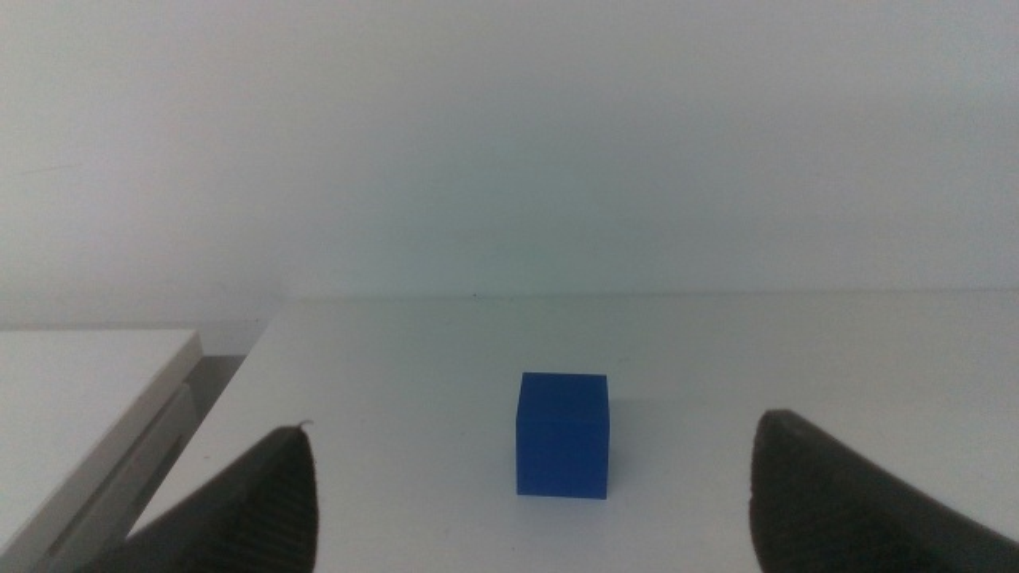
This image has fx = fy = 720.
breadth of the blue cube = 4.9 centimetres
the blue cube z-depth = 38.4 centimetres
